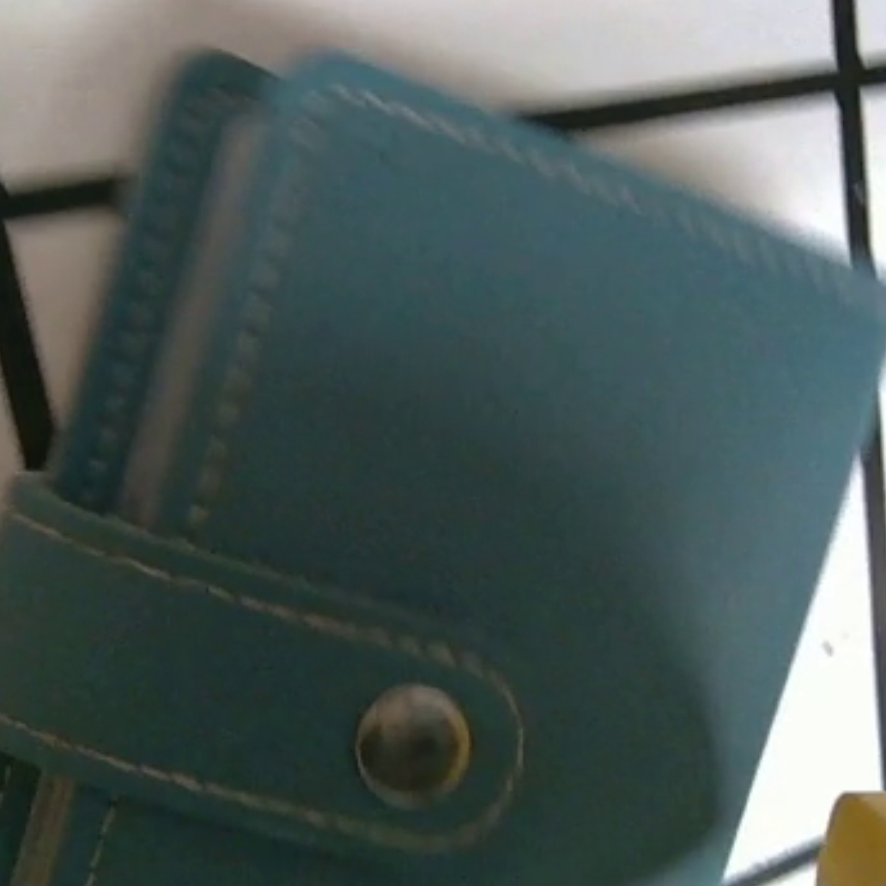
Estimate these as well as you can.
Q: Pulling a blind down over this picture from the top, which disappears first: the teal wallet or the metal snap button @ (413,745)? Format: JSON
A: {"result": "the teal wallet"}
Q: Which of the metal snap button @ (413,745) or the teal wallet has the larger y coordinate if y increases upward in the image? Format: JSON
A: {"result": "the teal wallet"}
